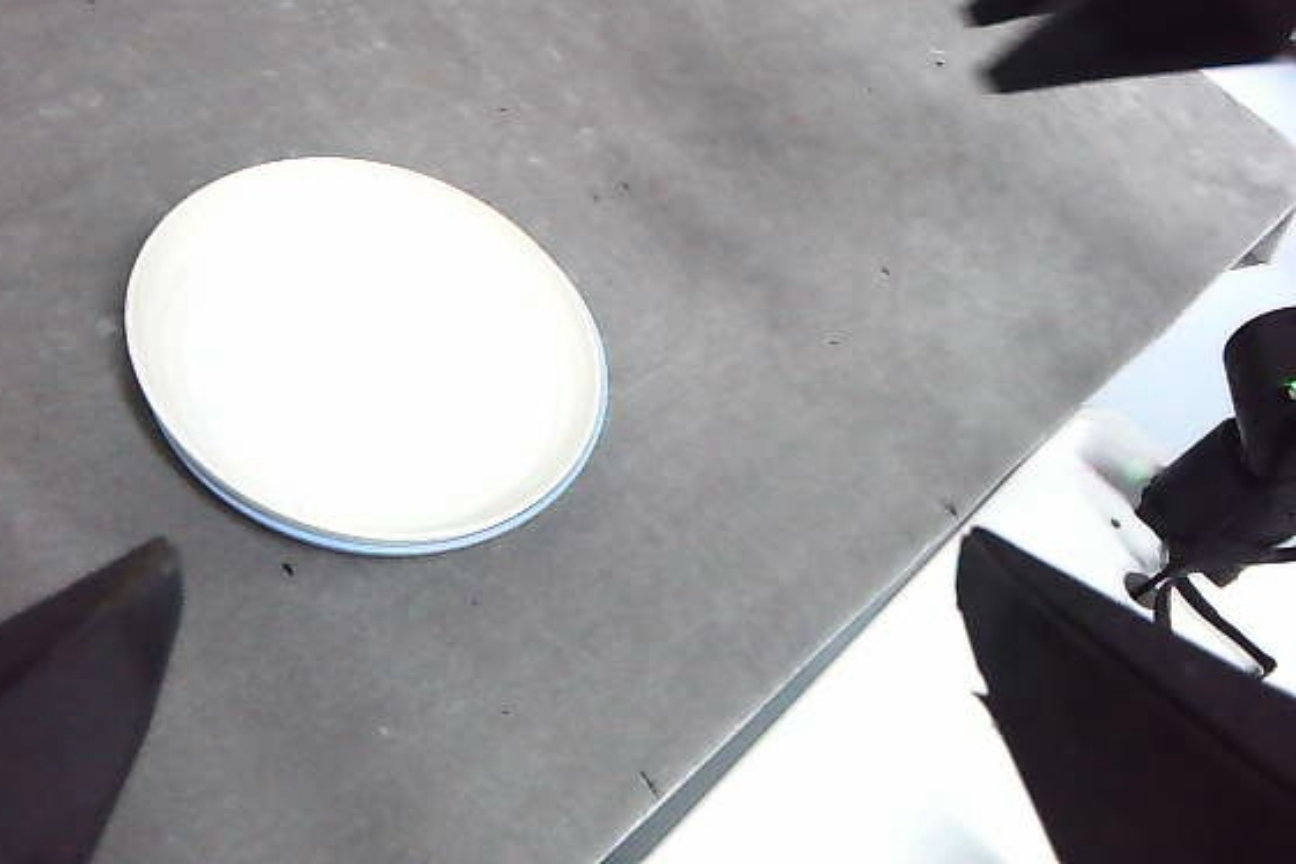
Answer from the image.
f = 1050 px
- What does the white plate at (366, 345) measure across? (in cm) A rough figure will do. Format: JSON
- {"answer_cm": 21}
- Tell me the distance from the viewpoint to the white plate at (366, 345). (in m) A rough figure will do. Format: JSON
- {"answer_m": 0.47}
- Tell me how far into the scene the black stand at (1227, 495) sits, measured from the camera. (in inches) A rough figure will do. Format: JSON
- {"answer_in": 20}
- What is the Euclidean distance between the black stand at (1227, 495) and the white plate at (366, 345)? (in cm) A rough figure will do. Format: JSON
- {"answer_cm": 42}
